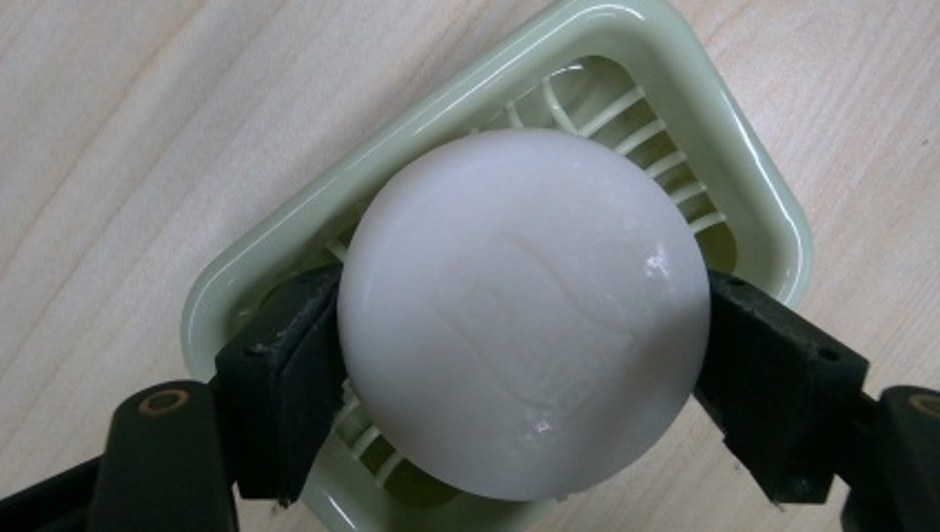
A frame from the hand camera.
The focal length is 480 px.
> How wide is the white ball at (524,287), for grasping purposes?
5.8 cm
